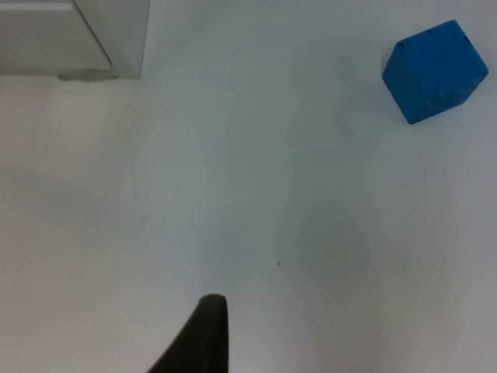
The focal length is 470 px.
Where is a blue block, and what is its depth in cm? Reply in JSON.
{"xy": [435, 71], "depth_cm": 34.5}
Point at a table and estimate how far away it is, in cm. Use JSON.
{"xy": [256, 202], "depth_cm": 37.6}
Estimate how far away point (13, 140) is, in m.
0.407
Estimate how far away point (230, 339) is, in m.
0.347
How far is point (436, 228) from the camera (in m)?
0.362
